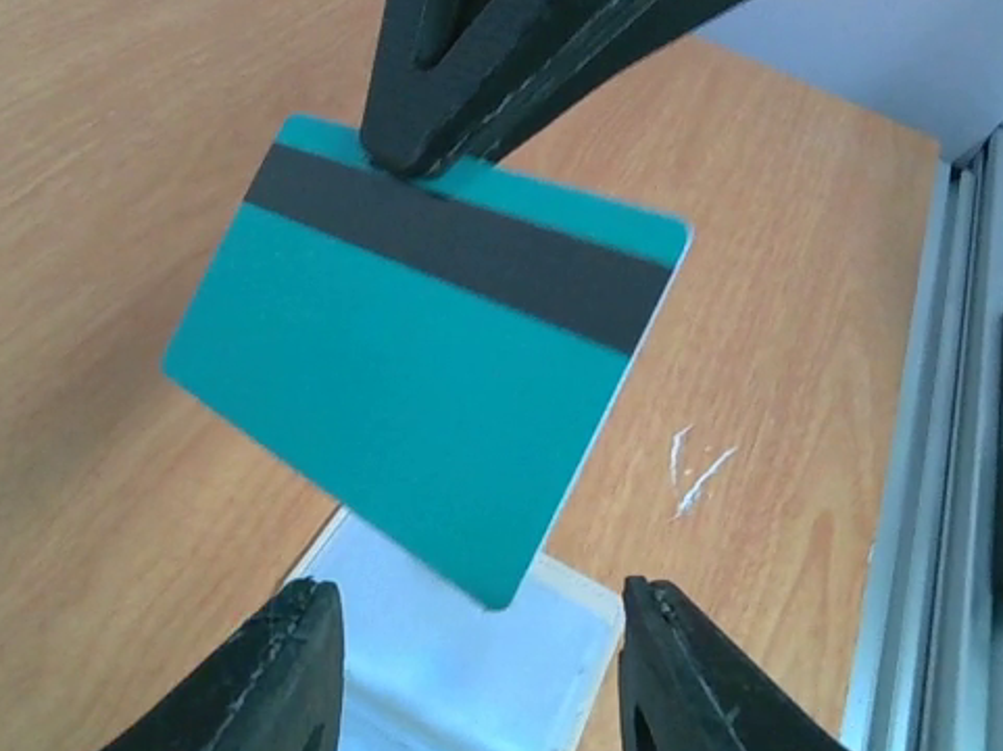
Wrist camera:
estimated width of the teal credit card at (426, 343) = 0.052 m
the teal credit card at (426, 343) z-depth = 0.115 m
